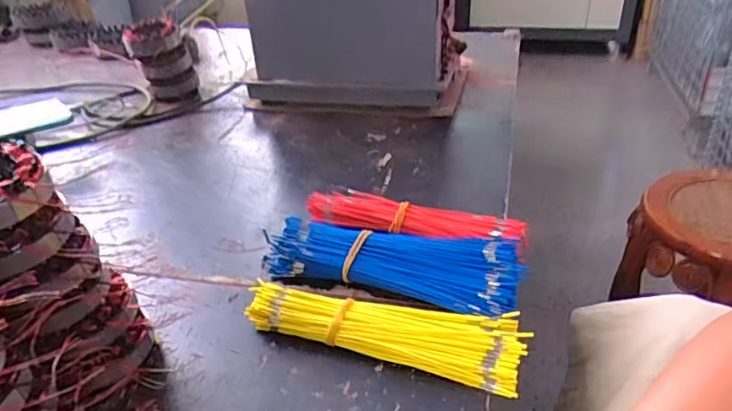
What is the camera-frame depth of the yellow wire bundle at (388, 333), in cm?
48.9
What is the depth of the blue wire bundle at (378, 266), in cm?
55.5
